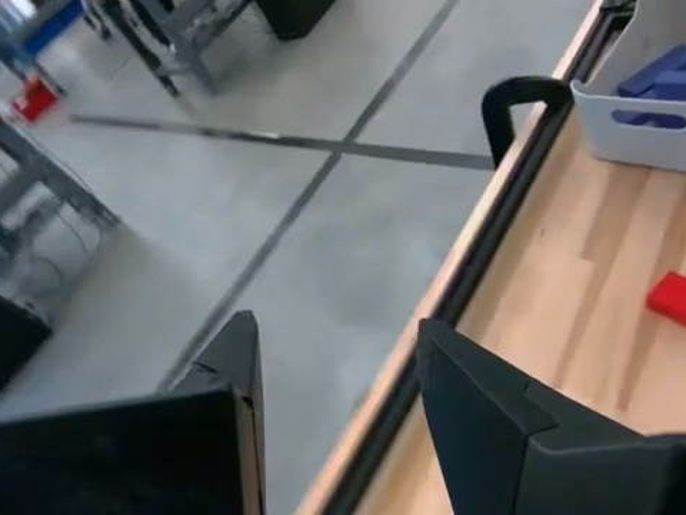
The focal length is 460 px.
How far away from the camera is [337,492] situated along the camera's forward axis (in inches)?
14.13

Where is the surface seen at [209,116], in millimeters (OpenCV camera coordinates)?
(-897, -944, 3096)

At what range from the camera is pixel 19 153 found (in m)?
2.367

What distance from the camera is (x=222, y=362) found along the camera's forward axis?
0.243ft

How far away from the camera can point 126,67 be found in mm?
4446

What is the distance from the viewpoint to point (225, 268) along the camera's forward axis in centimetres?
205.6

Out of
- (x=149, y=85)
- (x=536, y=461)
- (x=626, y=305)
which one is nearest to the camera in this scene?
(x=536, y=461)

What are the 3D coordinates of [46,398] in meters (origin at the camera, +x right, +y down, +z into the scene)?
(-1.362, 0.646, 2.085)

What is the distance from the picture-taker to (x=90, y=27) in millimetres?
4977

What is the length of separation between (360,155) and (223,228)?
2.457 feet

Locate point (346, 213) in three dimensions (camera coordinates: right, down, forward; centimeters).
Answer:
(1.4, -17.9, 190.7)

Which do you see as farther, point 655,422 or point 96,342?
point 96,342

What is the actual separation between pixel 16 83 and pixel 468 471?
579.0cm

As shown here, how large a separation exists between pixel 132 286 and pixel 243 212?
684 millimetres

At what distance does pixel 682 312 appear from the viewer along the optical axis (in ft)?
1.070

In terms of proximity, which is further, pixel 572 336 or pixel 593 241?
pixel 593 241

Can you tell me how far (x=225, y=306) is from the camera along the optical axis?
1903 millimetres

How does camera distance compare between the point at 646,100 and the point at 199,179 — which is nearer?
the point at 646,100

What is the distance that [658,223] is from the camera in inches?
15.18

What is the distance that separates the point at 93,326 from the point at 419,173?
171.7cm

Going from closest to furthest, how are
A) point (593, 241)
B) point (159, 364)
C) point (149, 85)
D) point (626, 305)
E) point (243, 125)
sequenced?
point (626, 305)
point (593, 241)
point (159, 364)
point (243, 125)
point (149, 85)

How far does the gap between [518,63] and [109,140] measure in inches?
120.72

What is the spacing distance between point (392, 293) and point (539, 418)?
1.508 metres
